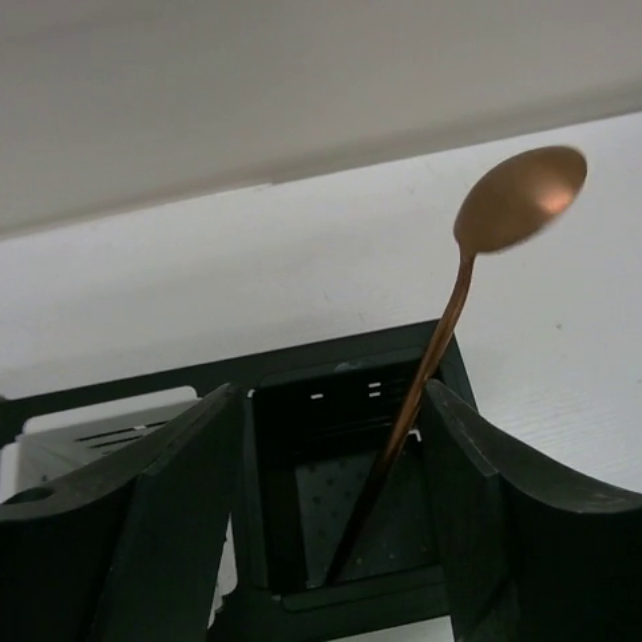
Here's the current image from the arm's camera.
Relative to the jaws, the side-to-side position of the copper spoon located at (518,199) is 57 mm to the right.
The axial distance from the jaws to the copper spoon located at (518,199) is 51 mm.
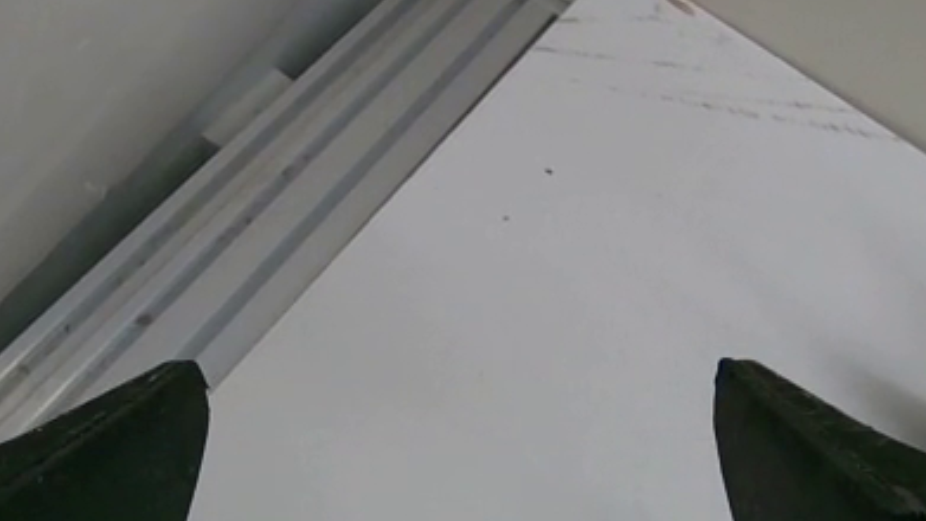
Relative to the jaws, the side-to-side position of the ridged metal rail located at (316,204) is 94 mm to the left.
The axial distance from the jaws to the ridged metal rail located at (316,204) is 292 mm.
